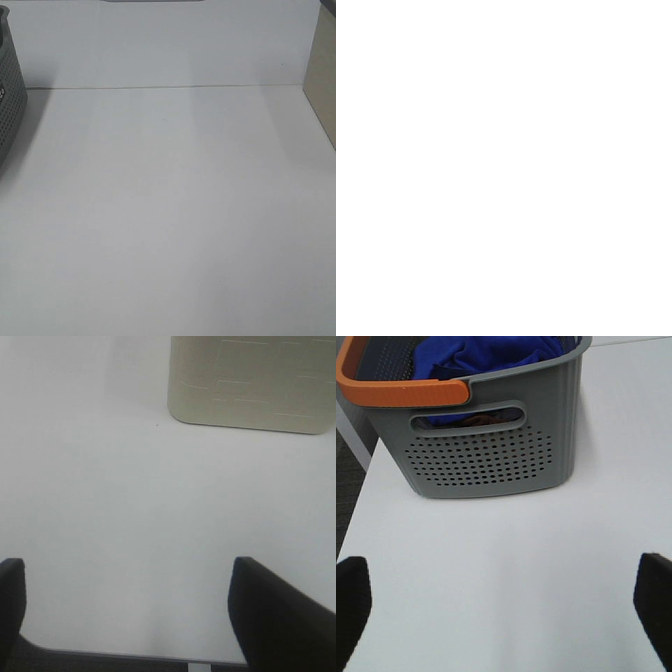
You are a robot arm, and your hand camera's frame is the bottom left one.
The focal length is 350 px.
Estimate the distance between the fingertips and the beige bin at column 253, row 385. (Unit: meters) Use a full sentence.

From the end effector fingertips to the beige bin at column 253, row 385 it is 0.339 meters.

